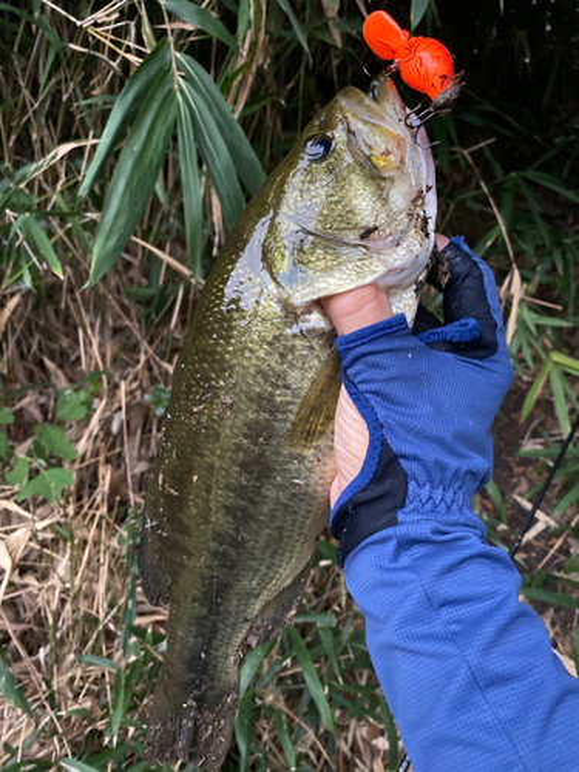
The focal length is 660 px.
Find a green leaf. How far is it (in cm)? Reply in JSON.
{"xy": [135, 175], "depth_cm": 43.1}
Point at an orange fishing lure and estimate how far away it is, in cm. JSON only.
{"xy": [414, 59], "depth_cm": 37.7}
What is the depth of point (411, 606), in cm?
33.9
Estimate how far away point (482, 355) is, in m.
0.432
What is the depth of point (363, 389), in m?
0.386
